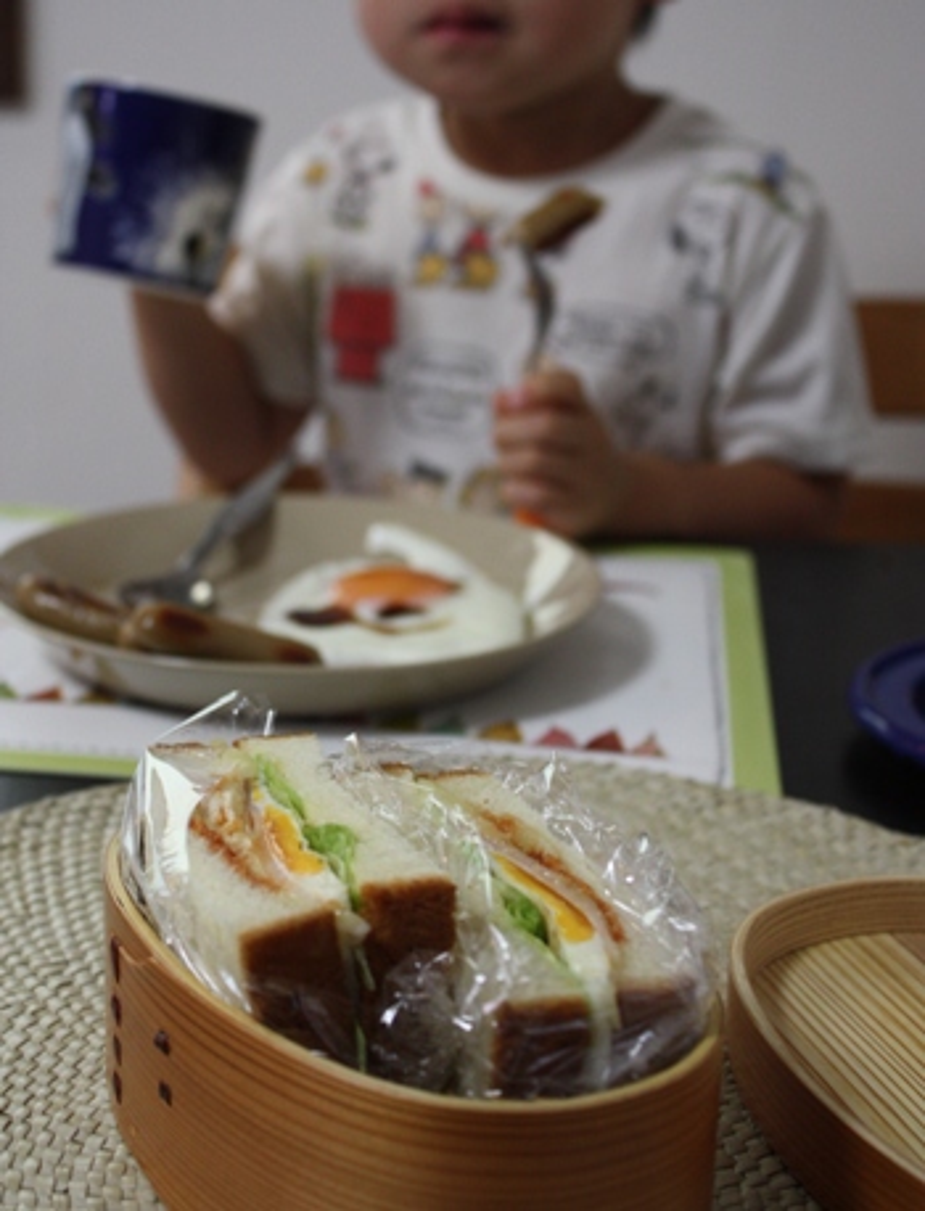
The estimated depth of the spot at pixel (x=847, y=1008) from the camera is fifty-six centimetres.
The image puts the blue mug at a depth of ninety-one centimetres.
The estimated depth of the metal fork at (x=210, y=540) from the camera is ninety-two centimetres.
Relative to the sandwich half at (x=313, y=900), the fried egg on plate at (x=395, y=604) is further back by thirty-five centimetres.
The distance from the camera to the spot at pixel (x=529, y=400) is ninety-nine centimetres.
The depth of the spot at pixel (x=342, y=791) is fifty-three centimetres.
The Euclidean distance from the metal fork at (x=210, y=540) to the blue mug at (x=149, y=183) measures fourteen centimetres.
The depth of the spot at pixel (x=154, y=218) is ninety-one centimetres.
